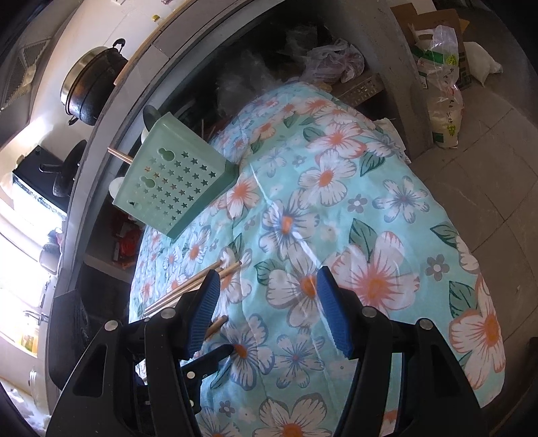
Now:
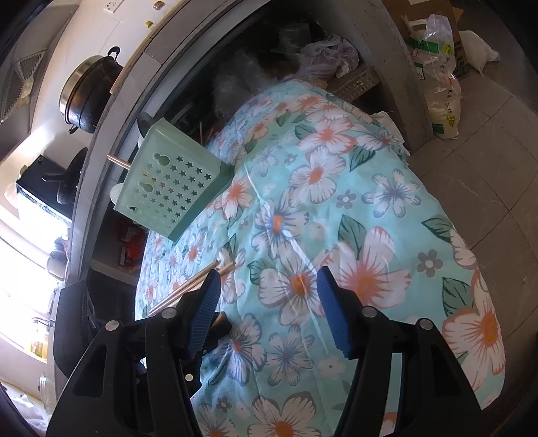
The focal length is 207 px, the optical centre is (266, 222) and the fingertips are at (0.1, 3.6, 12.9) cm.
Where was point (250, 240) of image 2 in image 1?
[257, 241]
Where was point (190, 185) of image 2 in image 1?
[194, 182]
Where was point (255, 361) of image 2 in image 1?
[261, 363]
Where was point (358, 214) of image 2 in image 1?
[369, 218]
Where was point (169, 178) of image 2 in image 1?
[173, 174]
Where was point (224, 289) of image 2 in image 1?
[229, 289]
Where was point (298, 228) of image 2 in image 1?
[308, 230]
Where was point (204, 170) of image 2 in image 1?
[209, 168]
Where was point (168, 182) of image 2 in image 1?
[172, 178]
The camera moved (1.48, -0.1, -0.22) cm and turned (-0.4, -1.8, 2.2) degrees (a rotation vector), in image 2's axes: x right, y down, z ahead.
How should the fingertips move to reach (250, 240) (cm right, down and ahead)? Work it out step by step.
Same point in image 1: (257, 241)
Lens distortion: small
Corrected for the turn = (257, 241) rotated by (0.4, 1.8, -2.2) degrees = (264, 240)
Disparity in x = 264 − 250 = 14 px
Pixels from centre = 264 − 266 = -2 px
Depth = (focal length × move right − pixels from centre × move ahead) / disparity = (207 × 1.48 − (-2) × (-0.22)) / 14 = (306.36 − 0.44) / 14 = 305.92 / 14 = 21.9 cm
Right of the camera = (x − centre x) × depth / focal length = (250 − 266) × 21.9 / 207 = -1.7 cm
Down from the camera = (y − centre y) × depth / focal length = (240 − 222) × 21.9 / 207 = 1.9 cm
Offset = (right, down, depth) − fingertips = (-1.7, 1.9, 21.9) − (0.1, 3.6, 12.9) = (-1.8, -1.7, 9.0) cm
Between the fingers? no
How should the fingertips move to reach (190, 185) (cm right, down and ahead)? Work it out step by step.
Same point in image 1: (194, 182)
Lens distortion: small
Corrected for the turn = (194, 182) rotated by (0.4, 1.8, -2.2) degrees = (200, 184)
Disparity in x = 200 − 190 = 10 px
Pixels from centre = 200 − 266 = -66 px
Depth = (focal length × move right − pixels from centre × move ahead) / disparity = (207 × 1.48 − (-66) × (-0.22)) / 10 = (306.36 − 14.52) / 10 = 291.84 / 10 = 29.2 cm
Right of the camera ≈ -11.4 cm
Down from the camera ≈ -5.6 cm
Offset = (right, down, depth) − fingertips = (-11.4, -5.6, 29.2) − (0.1, 3.6, 12.9) = (-11.5, -9.2, 16.3) cm
Between the fingers? no
